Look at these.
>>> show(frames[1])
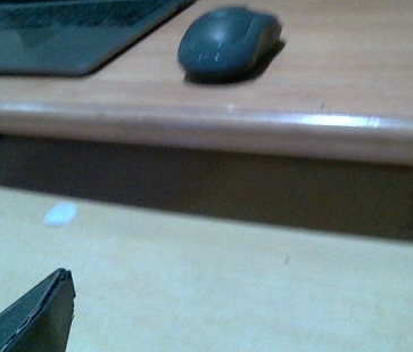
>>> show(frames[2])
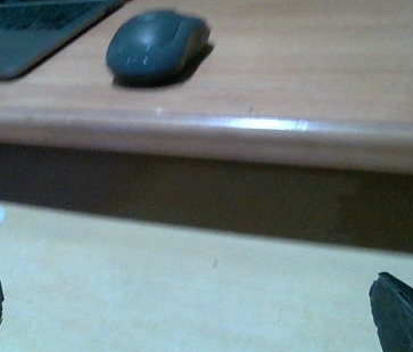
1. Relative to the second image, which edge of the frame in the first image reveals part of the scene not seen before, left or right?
Left
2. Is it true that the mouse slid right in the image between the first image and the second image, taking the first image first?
No
